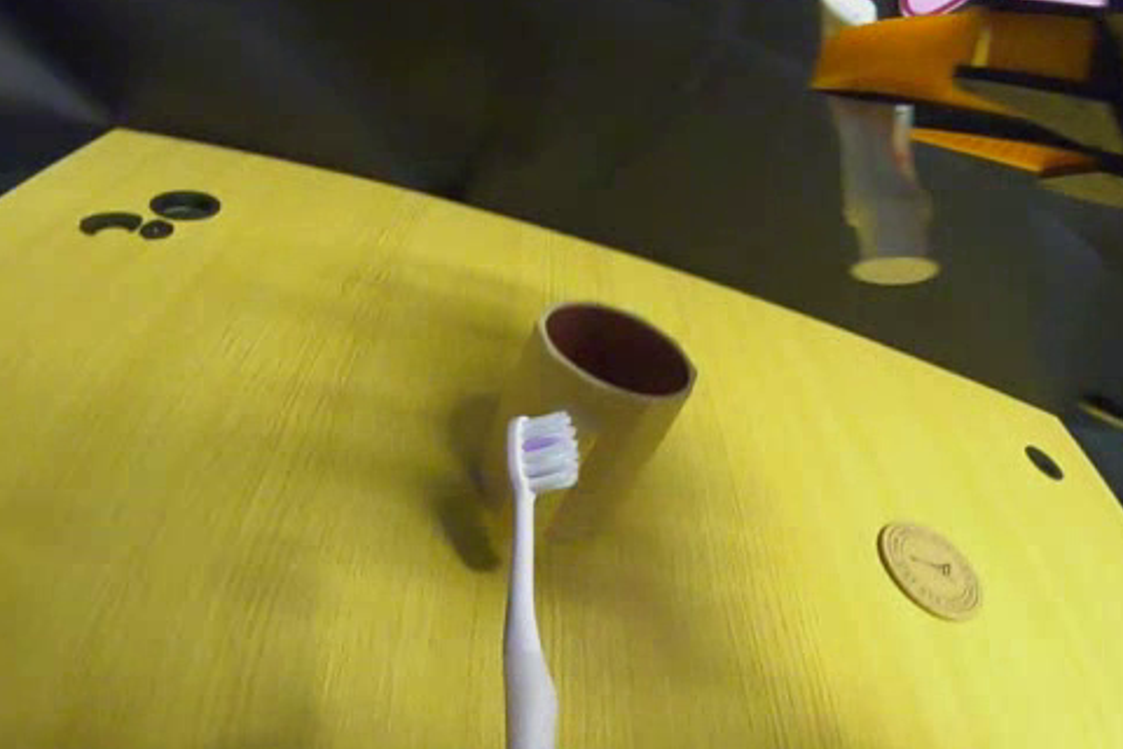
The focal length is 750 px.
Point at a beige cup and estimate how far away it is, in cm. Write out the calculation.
Pixel: (628, 366)
Edges: (506, 380), (646, 456)
Apparent size = √((646 − 506)² + (456 − 380)²) = 159 px
True size ≈ 7.1 cm
Distance from the camera = focal length × true size ÷ apparent size = 750 × 7.1 ÷ 159 = 33.5 cm
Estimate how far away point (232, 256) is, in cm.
44.6
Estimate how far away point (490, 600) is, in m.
0.31
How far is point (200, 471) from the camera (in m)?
0.30
